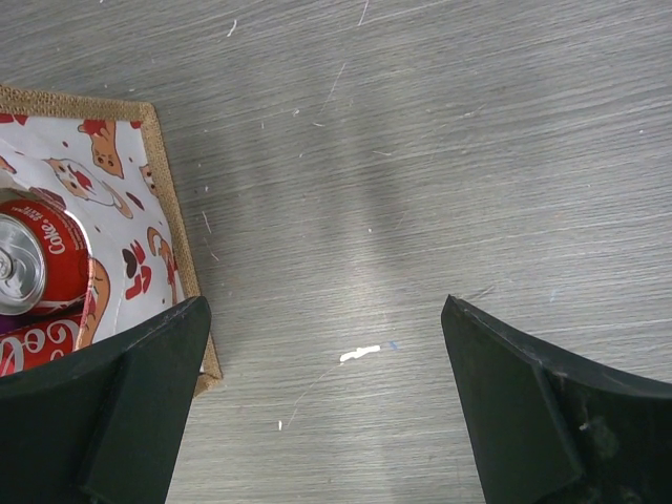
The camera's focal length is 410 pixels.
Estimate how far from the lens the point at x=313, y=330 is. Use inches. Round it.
about 12 inches
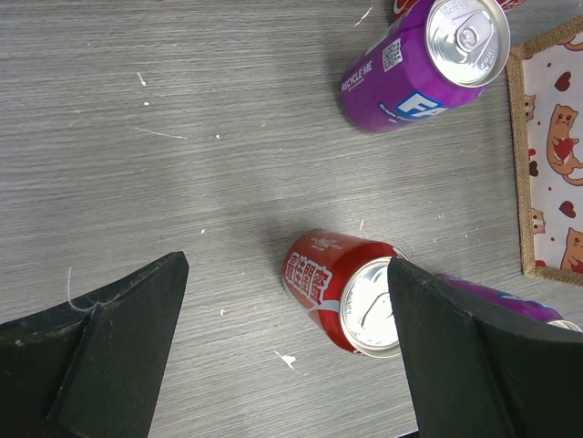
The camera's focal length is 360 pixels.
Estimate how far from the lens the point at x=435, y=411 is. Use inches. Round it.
about 4 inches
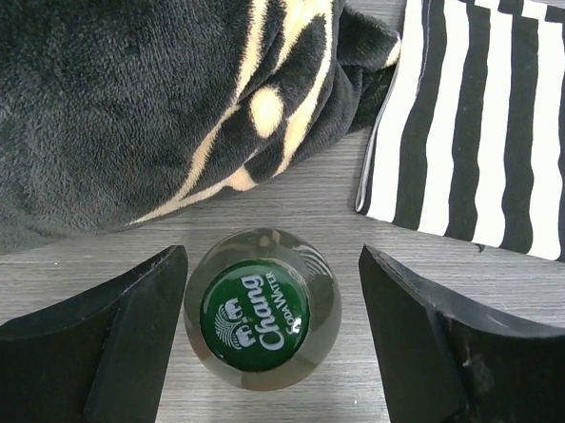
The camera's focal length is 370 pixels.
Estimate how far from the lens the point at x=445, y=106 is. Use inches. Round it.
about 11 inches
